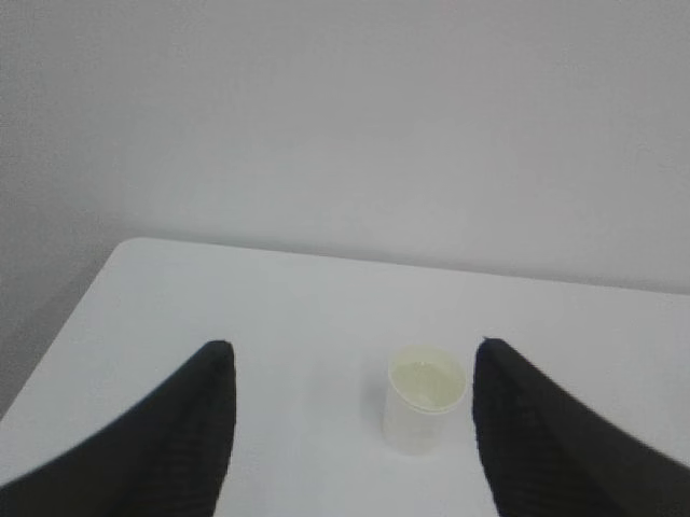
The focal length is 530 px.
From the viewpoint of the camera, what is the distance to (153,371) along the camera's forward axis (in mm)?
545

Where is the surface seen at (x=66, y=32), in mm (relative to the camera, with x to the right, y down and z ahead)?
(-294, -219, 564)

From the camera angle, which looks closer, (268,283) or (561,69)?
(561,69)

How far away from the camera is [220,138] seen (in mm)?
631

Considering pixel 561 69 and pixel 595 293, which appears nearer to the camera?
pixel 561 69

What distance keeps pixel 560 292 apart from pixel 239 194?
448 mm

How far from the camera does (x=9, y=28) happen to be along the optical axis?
0.564m

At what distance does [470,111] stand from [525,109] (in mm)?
60

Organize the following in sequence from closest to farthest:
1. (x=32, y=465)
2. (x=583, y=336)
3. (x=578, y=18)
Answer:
(x=32, y=465) → (x=578, y=18) → (x=583, y=336)

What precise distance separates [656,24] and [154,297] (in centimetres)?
61.9

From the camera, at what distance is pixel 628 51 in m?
0.557

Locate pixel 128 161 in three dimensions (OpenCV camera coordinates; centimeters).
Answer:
(-26.6, -9.8, 65.5)

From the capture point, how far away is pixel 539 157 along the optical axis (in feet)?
2.071

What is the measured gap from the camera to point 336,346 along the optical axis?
1.964ft

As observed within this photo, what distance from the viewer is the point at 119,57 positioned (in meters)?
0.577

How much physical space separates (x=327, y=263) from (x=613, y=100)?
0.391 m

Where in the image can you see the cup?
(423,397)

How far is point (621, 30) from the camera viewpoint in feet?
1.788
